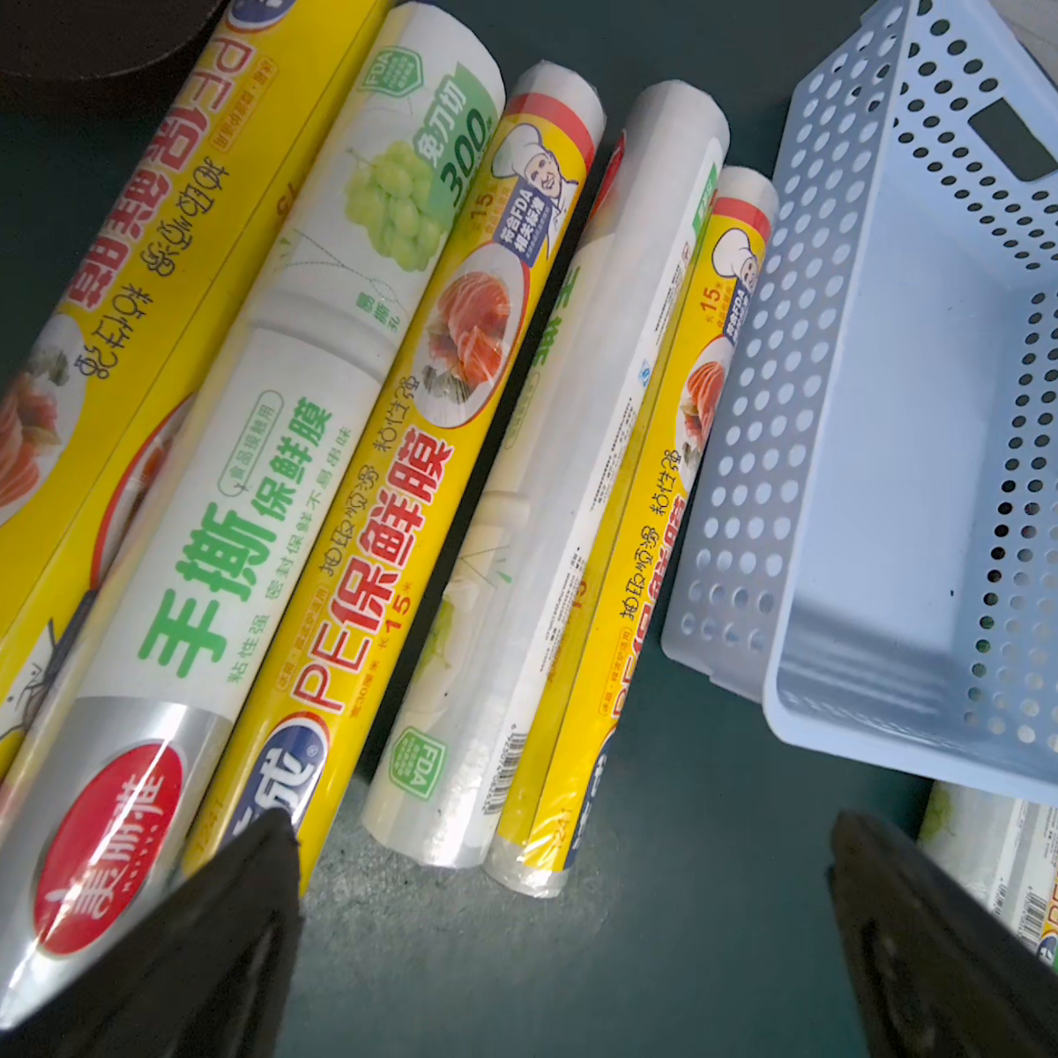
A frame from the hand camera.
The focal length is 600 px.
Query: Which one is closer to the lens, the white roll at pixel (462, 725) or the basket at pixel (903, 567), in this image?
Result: The white roll
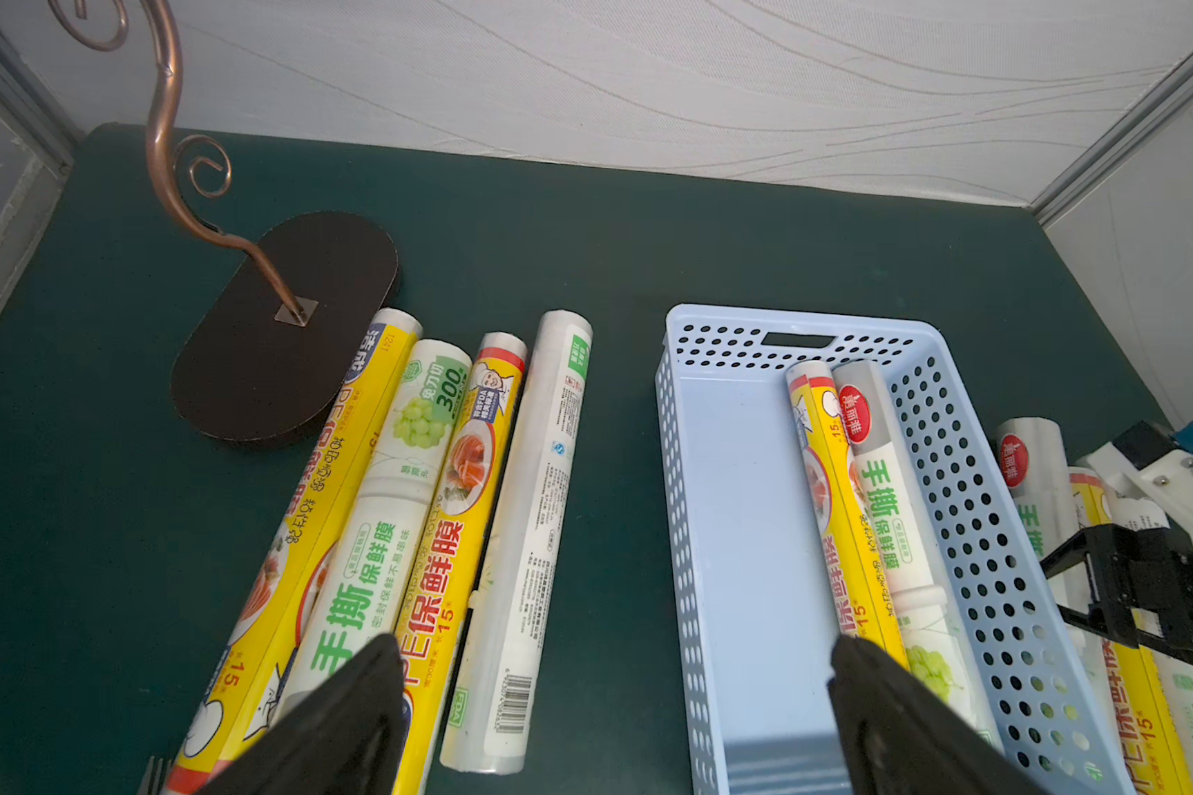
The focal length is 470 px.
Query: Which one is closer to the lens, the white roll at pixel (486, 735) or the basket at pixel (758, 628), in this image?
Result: The white roll
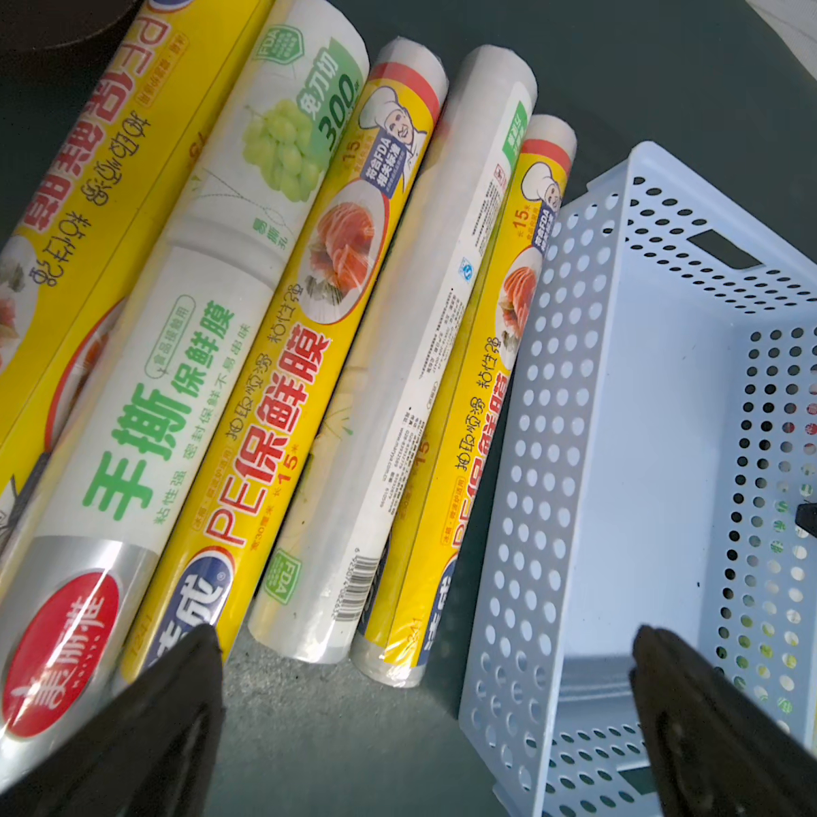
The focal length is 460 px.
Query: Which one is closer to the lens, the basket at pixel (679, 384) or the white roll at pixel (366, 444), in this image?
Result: The white roll
